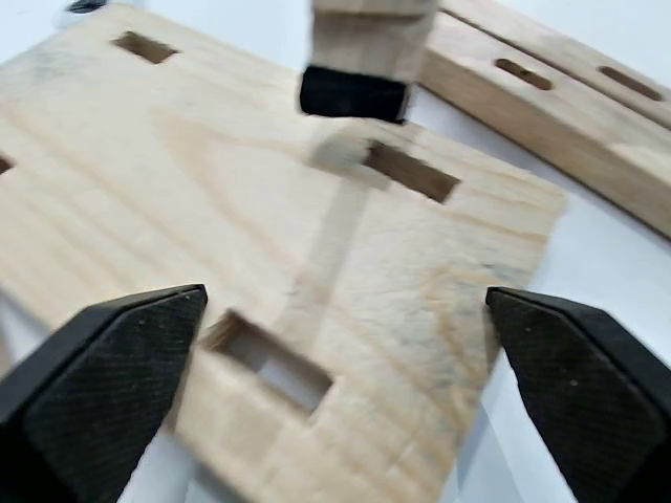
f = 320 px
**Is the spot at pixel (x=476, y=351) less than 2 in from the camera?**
Nope.

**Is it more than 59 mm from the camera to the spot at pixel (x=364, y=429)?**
Yep.

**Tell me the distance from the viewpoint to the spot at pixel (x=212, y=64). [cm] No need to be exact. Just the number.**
14

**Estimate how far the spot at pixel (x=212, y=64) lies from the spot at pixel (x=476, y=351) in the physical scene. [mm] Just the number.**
156

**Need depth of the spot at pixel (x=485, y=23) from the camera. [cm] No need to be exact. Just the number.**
19

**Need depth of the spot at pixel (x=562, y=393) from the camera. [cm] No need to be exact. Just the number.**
7

